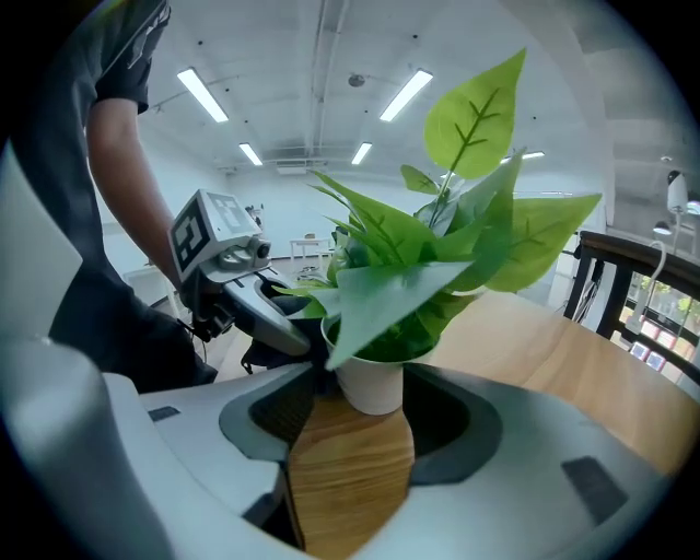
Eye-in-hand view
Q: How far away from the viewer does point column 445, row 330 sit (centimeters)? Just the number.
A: 30.0
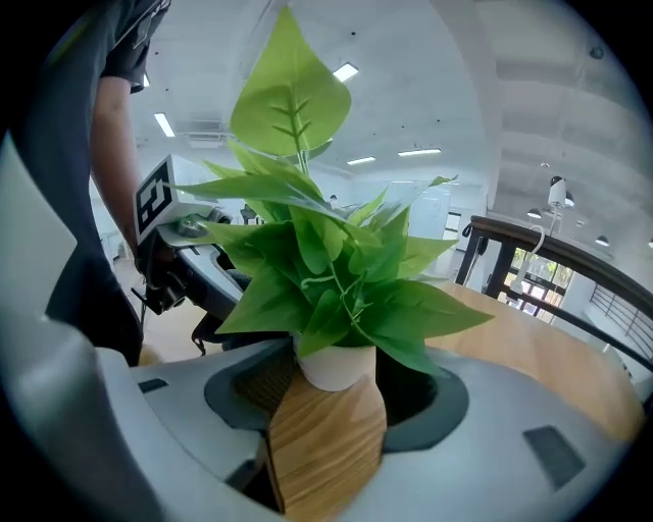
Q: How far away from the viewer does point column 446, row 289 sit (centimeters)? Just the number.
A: 45.1
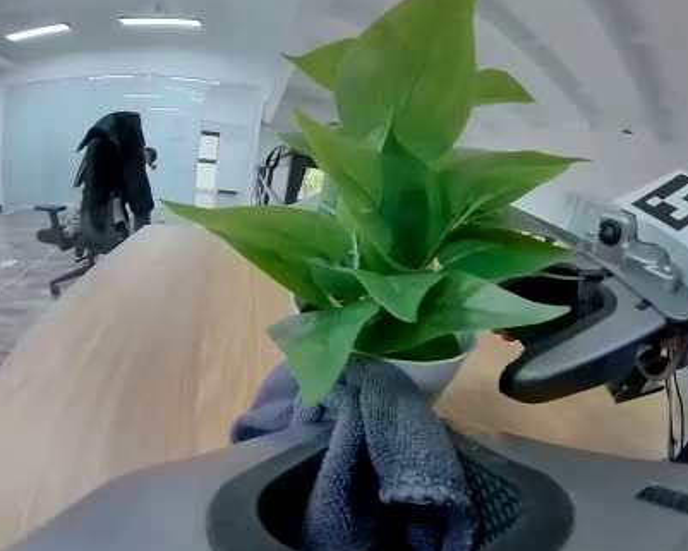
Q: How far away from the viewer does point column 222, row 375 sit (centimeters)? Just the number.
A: 20.7
